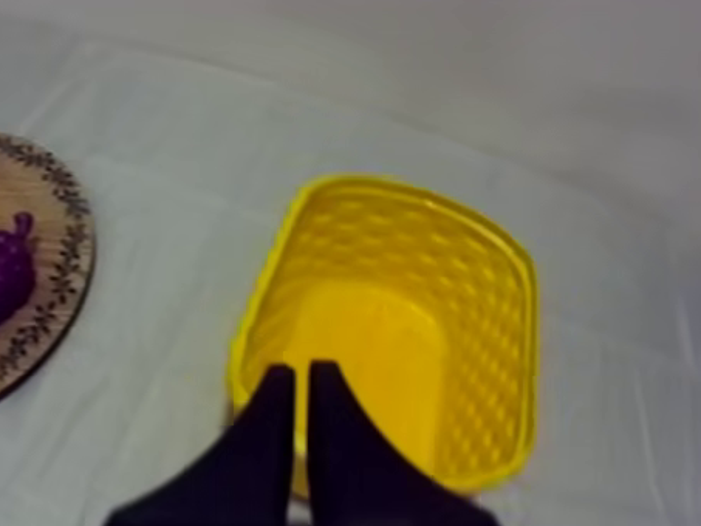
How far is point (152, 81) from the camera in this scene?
60.1 cm

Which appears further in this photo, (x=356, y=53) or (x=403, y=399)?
(x=356, y=53)

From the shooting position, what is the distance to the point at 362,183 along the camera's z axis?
42.1 cm

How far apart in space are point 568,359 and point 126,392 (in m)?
0.365

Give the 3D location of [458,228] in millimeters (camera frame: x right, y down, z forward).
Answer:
(80, -26, 443)

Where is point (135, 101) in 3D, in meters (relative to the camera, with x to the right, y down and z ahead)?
(-0.220, -0.168, 0.576)

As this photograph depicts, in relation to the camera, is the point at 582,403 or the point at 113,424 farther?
the point at 582,403

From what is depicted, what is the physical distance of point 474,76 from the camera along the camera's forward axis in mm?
606

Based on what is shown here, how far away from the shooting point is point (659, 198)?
64.9 centimetres

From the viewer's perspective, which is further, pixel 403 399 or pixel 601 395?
pixel 601 395

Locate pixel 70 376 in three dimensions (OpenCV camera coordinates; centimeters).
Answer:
(-19.7, 8.0, 38.7)

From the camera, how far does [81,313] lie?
41.9cm

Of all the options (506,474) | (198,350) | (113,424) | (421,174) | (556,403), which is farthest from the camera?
(421,174)

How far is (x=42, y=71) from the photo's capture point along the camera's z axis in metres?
0.578

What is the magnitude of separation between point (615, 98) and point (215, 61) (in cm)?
44.2

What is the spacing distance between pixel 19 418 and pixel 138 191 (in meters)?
0.229

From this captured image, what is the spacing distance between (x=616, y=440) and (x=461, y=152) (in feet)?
1.121

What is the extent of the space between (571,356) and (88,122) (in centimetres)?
50.6

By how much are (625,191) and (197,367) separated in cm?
51.8

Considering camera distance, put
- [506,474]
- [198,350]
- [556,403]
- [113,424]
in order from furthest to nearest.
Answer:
[556,403]
[198,350]
[113,424]
[506,474]

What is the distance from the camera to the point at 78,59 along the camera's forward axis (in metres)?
0.601

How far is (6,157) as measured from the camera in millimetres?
480

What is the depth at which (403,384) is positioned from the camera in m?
0.447
